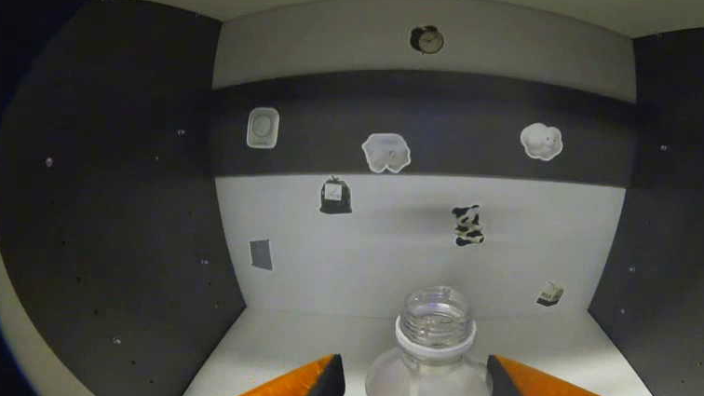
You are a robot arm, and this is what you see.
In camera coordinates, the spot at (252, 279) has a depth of 36.7 centimetres.
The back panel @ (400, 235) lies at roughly 30.5 centimetres from the camera.
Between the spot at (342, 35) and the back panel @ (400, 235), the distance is 24.5 centimetres.
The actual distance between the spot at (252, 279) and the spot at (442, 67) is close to 35.6 centimetres.
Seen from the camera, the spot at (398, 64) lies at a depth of 26.0 centimetres.
